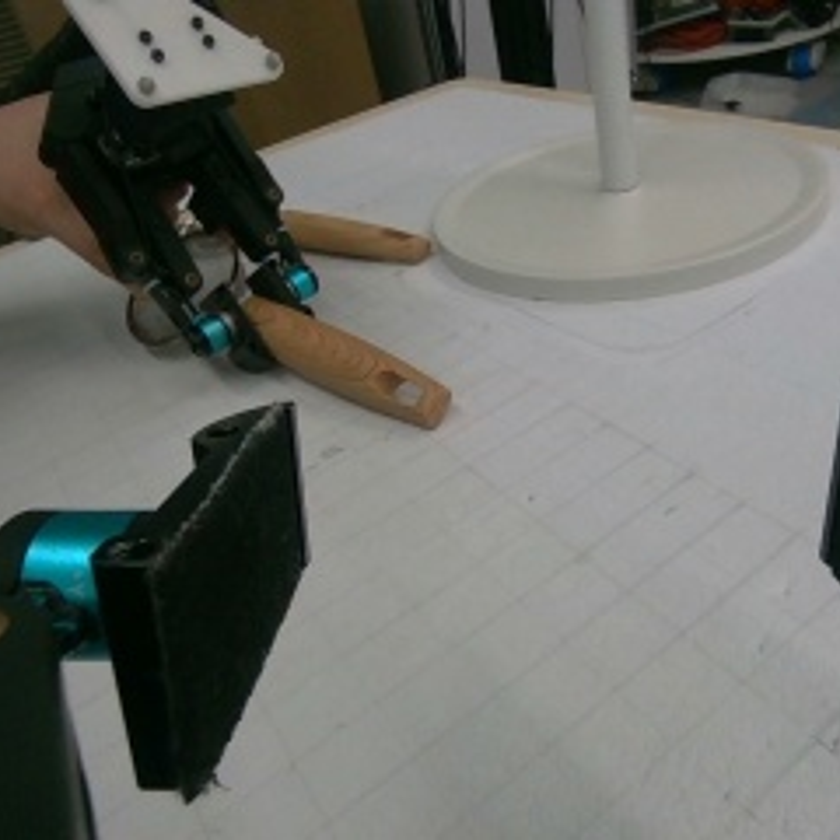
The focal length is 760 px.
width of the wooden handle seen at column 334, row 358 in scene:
24 millimetres
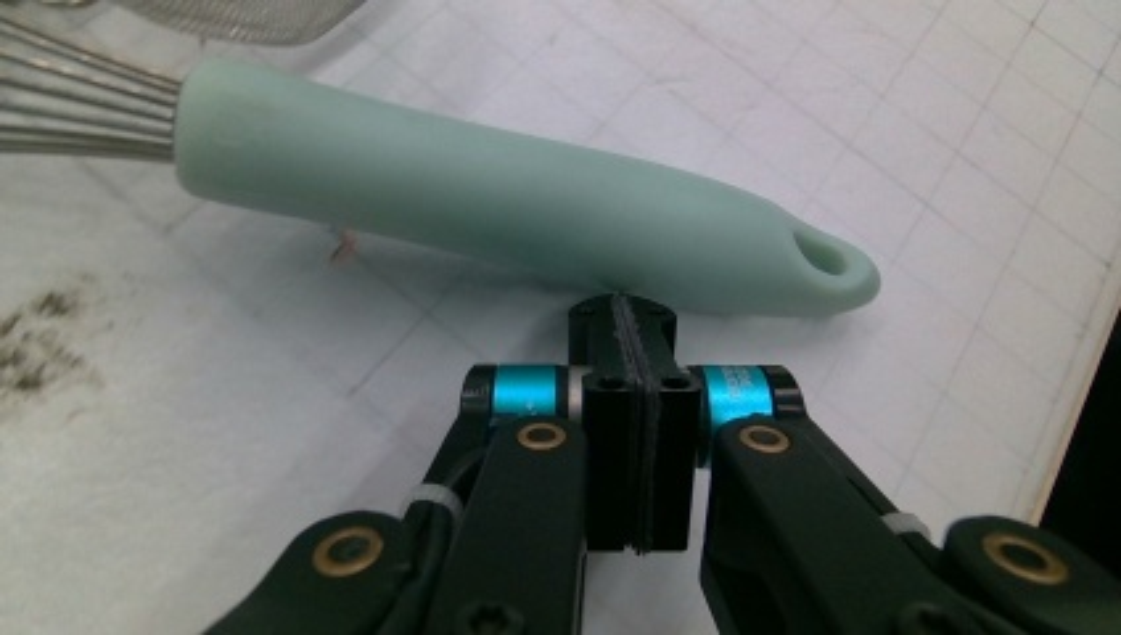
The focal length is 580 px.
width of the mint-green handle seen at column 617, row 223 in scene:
23 millimetres
